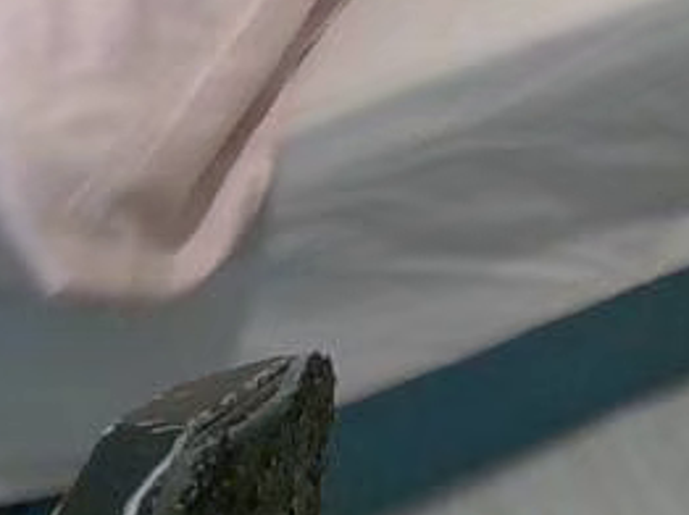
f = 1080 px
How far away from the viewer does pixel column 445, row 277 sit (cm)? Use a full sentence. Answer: Relative to the camera, pixel column 445, row 277 sits at a depth of 70.4 cm.
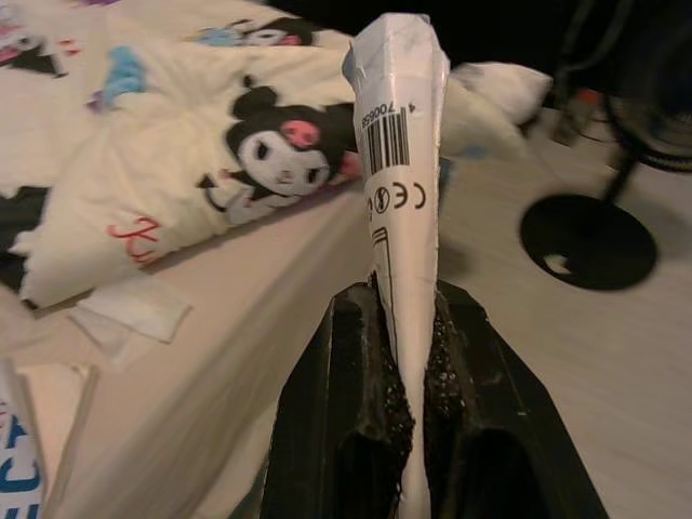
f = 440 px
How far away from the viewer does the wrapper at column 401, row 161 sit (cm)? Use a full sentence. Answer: Relative to the camera, the wrapper at column 401, row 161 sits at a depth of 8.5 cm.
